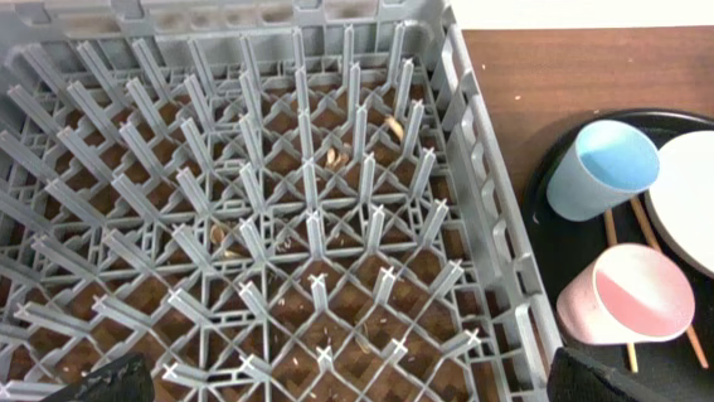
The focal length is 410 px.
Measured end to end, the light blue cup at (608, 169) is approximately 3.9 in.
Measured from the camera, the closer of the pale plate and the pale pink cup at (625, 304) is the pale pink cup.
